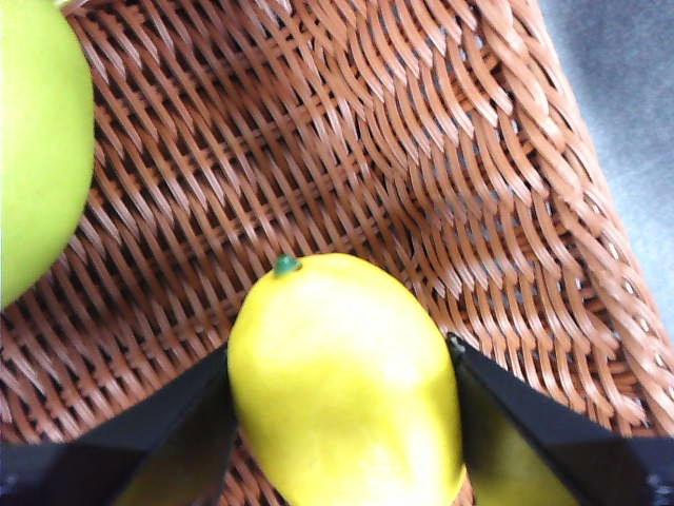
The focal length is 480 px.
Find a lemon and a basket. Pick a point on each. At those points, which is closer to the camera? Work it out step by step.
Lemon: at (342, 380), depth ≈ 9.9 cm
Basket: at (408, 136), depth ≈ 14.5 cm
Compare the depths: 9.9 < 14.5
Closer to the camera: lemon
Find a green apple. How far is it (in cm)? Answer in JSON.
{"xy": [45, 76], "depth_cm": 9.3}
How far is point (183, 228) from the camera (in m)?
0.149
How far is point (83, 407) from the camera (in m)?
0.144
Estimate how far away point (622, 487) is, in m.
0.072
